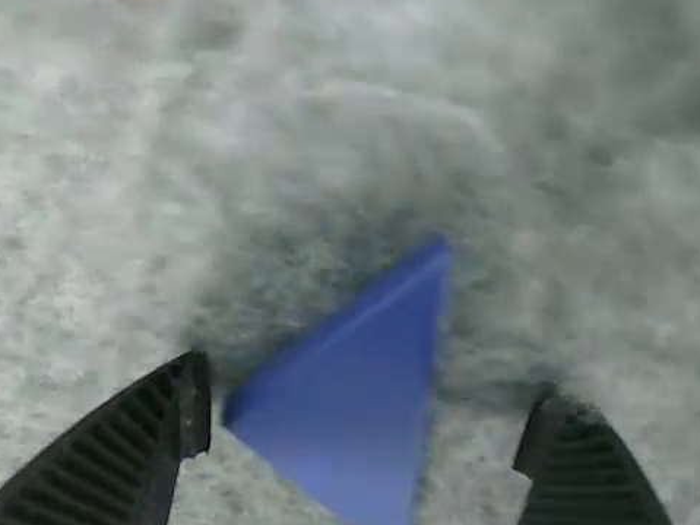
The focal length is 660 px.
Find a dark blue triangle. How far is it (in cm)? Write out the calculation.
Position in the image: (360, 392)
Opposite edges: (258, 368), (427, 399)
Size in pixels = √((427 − 258)² + (399 − 368)²) = 172 px
Physical size ≈ 2.9 cm
Distance from the camera = focal length × physical size / size in pixels = 660 × 2.9 / 172 = 11.1 cm
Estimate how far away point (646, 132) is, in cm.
9.6
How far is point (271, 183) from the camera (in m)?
0.103
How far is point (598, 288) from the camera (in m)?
0.109
